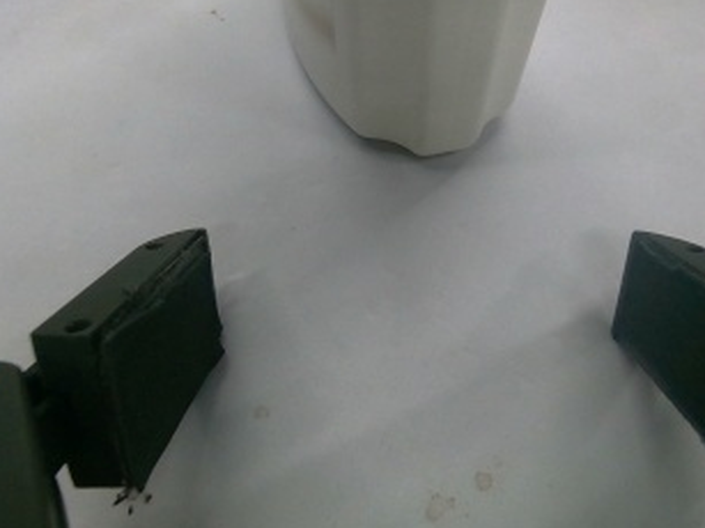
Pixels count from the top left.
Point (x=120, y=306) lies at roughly 69 millimeters from the camera.
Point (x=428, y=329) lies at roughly 105 millimeters from the camera.
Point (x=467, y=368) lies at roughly 101 millimeters from the camera.
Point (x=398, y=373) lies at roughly 101 millimeters from the camera.
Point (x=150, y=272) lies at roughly 78 millimeters from the camera.
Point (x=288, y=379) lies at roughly 102 millimeters from the camera.
